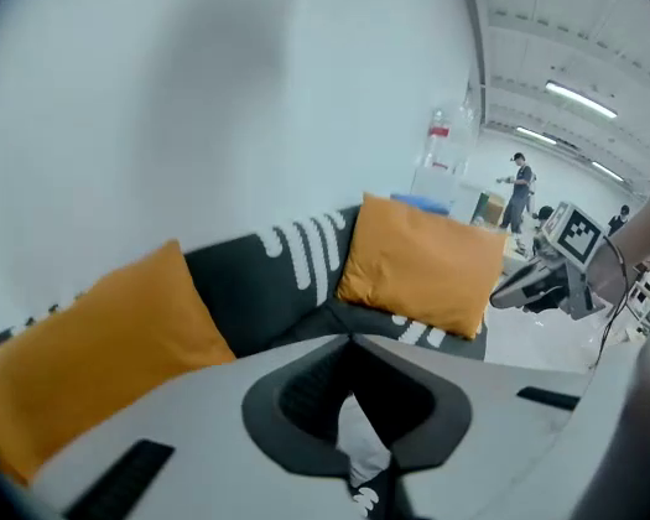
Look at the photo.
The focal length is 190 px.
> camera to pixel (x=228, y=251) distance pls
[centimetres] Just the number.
42.2
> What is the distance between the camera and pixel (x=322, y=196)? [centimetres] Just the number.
62.9
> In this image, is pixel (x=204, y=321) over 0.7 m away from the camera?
No.
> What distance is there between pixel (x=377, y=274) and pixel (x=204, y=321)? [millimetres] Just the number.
486
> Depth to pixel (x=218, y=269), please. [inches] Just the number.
15.6
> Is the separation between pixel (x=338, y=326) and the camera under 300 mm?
No.
